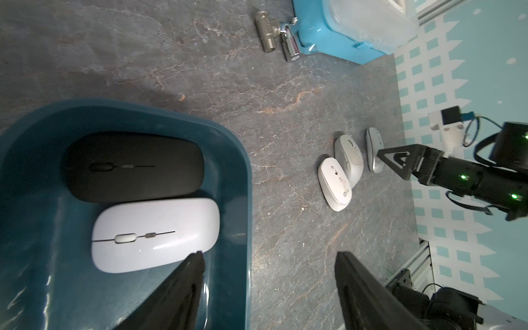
Q1. Relative to the gripper, how far over to the left or right is the storage box at (245, 200)? (Unit: centimeters)
A1. Left 2 centimeters.

Q2. What is the remaining forward travel for the fingers to reach the storage box at (245, 200)? (Unit: centimeters)
A2. 9 centimeters.

